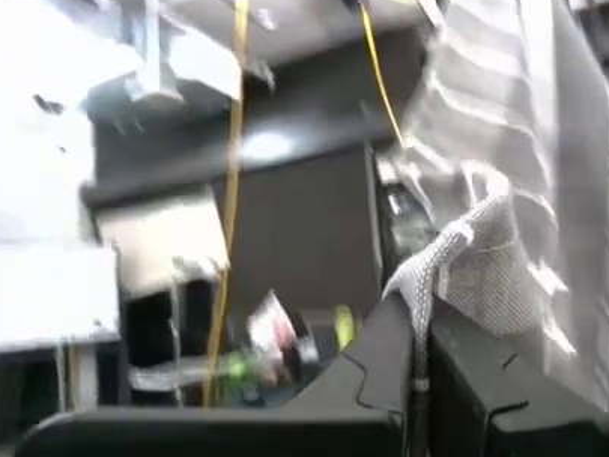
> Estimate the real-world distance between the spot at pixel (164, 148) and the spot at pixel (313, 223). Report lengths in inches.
53.1 in
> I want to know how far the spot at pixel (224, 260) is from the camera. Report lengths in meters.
3.528 m
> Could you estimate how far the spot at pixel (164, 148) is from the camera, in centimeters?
380.1 cm
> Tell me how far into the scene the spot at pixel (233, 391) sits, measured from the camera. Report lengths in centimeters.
297.8 cm
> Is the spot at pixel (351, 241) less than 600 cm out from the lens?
Yep
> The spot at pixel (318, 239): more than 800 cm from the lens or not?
Nope
